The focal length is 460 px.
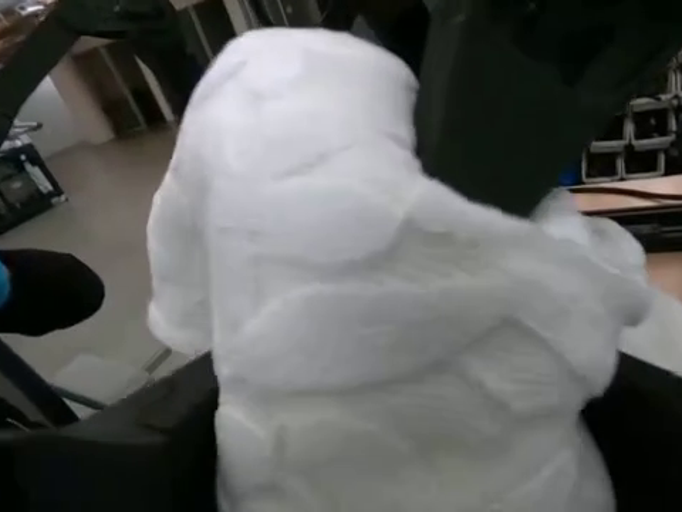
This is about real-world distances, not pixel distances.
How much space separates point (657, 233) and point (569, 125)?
519mm

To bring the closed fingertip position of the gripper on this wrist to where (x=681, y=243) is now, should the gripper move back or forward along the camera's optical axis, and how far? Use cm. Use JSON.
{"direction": "forward", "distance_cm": 36.6}

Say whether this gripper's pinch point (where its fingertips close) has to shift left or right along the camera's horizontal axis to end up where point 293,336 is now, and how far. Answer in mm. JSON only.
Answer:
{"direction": "left", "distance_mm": 20}

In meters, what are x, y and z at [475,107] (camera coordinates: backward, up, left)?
(-0.066, 0.021, -0.019)

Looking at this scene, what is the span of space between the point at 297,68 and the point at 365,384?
1.81 inches

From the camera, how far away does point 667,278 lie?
45.3 cm

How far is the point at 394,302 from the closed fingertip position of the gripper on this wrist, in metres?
0.055

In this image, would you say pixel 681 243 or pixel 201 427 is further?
pixel 681 243

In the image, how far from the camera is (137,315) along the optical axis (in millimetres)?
2593

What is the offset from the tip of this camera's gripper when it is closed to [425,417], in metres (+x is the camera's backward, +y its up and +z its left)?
(0.049, -0.002, 0.003)

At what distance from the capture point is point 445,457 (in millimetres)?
61

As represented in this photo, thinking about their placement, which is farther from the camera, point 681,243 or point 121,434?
point 681,243

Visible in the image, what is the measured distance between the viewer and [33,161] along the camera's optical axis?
4.877m

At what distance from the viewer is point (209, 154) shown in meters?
0.067

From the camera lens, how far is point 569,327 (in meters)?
0.060

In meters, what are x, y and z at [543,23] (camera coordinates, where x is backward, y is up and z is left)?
(-0.077, 0.040, -0.035)

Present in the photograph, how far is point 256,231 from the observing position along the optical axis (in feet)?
0.200

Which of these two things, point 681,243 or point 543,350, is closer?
point 543,350

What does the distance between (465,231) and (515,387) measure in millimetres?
21

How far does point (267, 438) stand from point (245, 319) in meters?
0.017

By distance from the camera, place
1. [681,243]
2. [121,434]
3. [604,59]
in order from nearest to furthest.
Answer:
[121,434] → [604,59] → [681,243]

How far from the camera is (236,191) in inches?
2.46

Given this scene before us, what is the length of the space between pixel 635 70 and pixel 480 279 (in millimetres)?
55

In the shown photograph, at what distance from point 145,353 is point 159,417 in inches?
94.09

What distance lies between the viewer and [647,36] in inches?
3.16

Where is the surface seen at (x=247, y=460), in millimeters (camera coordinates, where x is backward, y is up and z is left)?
(-65, -29, 13)

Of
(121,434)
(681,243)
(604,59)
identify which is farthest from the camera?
(681,243)
